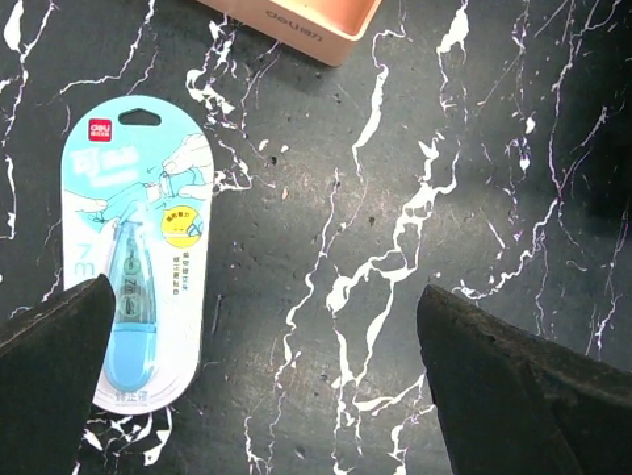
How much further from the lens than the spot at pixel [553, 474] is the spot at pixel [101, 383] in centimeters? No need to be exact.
18 centimeters
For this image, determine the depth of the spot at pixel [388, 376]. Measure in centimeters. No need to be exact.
30 centimeters
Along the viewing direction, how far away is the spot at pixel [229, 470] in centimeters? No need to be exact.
28 centimeters
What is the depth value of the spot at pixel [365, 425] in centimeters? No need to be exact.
29 centimeters
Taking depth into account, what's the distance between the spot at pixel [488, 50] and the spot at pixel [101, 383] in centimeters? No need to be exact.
28 centimeters
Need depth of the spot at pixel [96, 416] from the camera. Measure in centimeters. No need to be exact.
27 centimeters
